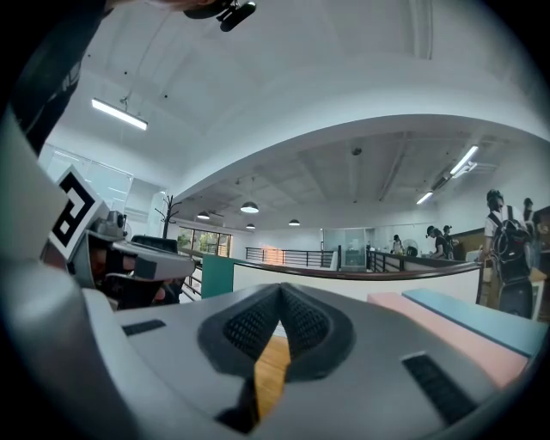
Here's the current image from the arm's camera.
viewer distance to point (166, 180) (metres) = 2.53
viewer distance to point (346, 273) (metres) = 0.69
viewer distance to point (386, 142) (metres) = 2.29
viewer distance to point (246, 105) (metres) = 1.79
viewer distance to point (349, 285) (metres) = 0.63
